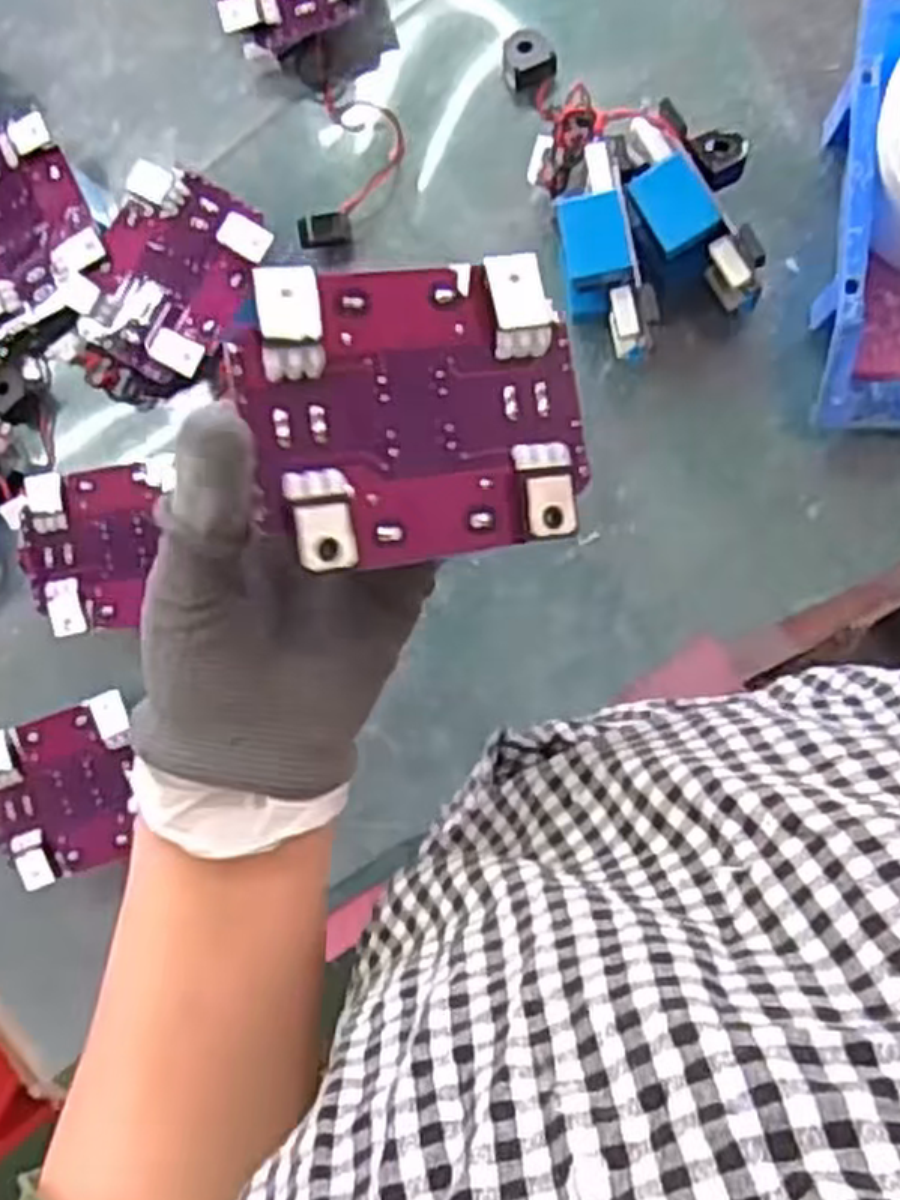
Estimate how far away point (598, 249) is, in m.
0.479
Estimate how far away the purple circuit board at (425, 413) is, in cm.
30.2
